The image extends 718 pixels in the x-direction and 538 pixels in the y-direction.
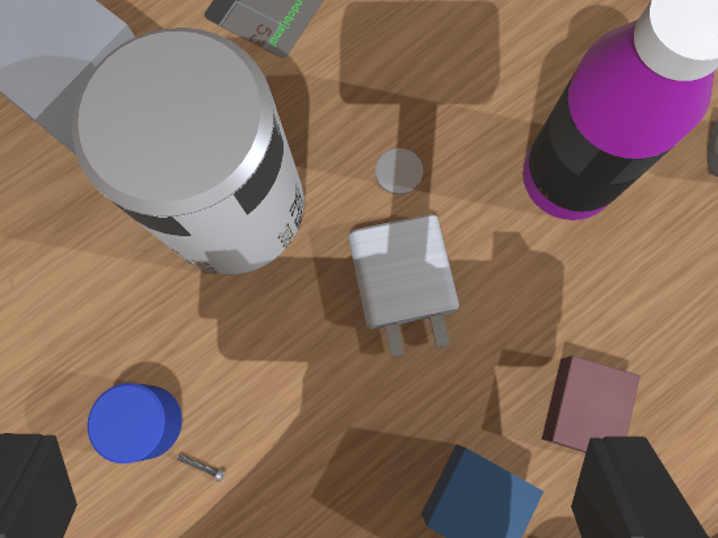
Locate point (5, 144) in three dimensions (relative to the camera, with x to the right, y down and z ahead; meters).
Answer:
(-0.190, -0.067, 0.355)

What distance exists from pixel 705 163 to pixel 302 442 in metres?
0.248

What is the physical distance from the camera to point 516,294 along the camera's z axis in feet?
1.083

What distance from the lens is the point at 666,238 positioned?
334mm

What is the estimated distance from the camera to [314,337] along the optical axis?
328 mm

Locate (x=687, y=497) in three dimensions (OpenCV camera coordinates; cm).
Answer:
(15.1, 10.6, 30.8)

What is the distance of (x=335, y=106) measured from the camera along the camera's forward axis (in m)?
0.354

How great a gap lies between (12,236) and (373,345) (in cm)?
19.6

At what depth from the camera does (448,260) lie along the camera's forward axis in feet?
1.053

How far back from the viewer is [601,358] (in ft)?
1.057

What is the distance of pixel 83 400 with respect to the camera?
1.065 feet

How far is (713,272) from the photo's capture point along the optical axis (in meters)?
0.330
